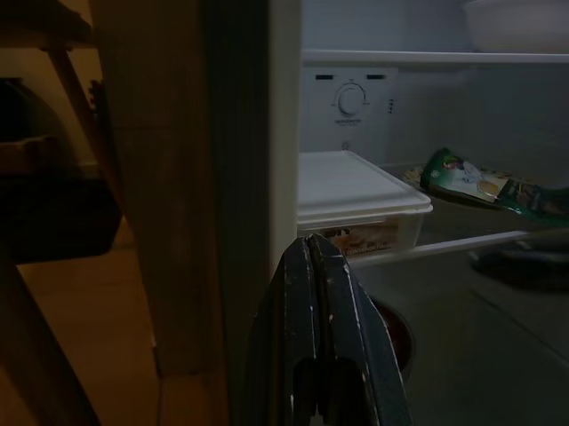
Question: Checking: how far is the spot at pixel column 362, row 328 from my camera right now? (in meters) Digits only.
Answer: 0.070

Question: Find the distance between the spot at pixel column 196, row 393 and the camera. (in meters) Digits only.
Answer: 0.853

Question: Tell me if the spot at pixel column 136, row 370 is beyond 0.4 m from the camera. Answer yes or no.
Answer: yes

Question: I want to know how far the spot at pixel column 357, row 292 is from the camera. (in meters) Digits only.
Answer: 0.079

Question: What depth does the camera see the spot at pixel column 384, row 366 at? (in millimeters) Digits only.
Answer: 66

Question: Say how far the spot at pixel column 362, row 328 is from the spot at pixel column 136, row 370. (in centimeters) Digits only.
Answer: 98.6

